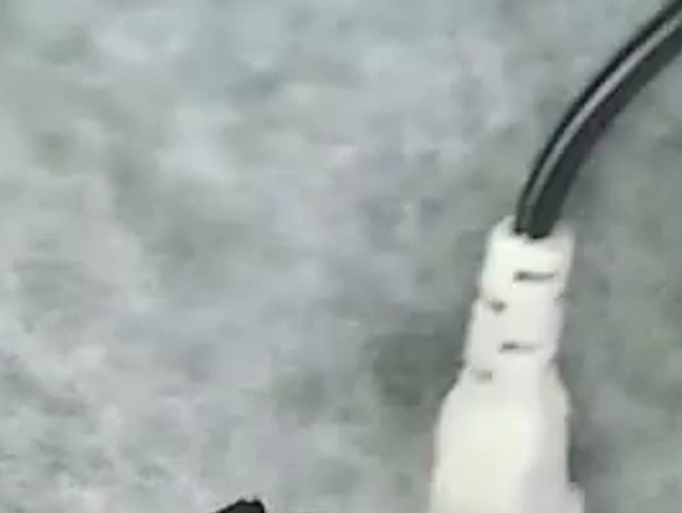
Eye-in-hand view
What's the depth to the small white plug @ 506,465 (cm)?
Approximately 12.2 centimetres.

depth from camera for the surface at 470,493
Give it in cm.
12.5 centimetres, roughly.

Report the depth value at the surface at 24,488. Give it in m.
About 0.146 metres from the camera.

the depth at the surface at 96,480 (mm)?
About 143 millimetres from the camera.

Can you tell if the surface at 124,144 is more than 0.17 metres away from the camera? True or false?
false

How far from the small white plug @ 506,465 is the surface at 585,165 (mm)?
Estimated: 34 millimetres.

